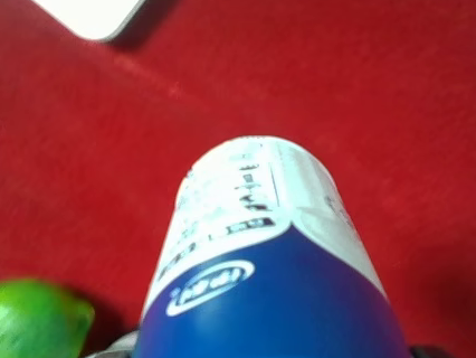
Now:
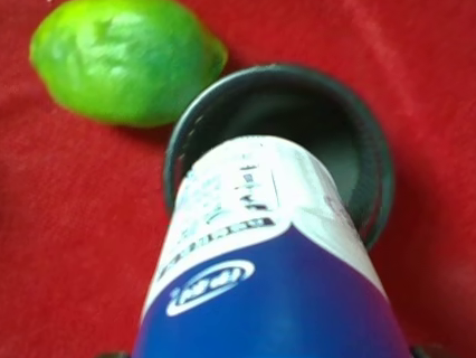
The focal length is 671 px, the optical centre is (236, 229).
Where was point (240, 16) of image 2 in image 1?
[104, 267]
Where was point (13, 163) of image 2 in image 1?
out of view
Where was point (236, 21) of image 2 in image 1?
[101, 272]
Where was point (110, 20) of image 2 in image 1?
out of view
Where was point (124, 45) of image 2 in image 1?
out of view
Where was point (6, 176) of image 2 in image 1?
out of view
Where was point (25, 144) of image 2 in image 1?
out of view
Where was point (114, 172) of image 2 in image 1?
out of view
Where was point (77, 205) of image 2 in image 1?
out of view
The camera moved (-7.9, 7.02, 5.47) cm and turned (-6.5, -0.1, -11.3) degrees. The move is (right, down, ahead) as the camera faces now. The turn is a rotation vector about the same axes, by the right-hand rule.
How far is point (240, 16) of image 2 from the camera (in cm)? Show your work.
In image 1: (104, 267)
Lens distortion: small
Without the rotation = (104, 267) rotated by (6.5, 0.1, 11.3) degrees = (108, 165)
Disparity in y = 165 - 16 = 149 px
Pixels from centre = 165 - 229 = -64 px
Depth = (focal length × move down - pixels from centre × move ahead) / disparity = (671 × 7.02 - (-64) × 5.47) / 149 = (4710.42 - (-350.08)) / 149 = 5060.5 / 149 = 34.0 cm
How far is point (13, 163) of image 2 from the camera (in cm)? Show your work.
In image 1: out of view, so can't triangulate
Depth ≈ 36.7 cm
